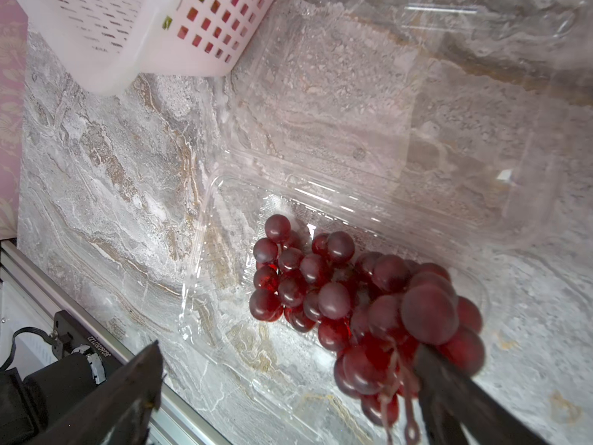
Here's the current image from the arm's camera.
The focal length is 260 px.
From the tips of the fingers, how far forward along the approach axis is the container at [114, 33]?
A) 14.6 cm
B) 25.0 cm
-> A)
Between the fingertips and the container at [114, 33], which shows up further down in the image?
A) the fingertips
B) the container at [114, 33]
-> A)
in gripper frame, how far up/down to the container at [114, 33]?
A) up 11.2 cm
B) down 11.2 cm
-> A)
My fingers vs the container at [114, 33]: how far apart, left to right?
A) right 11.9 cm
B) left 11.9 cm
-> B)
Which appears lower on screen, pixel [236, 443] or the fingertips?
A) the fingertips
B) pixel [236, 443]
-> B)
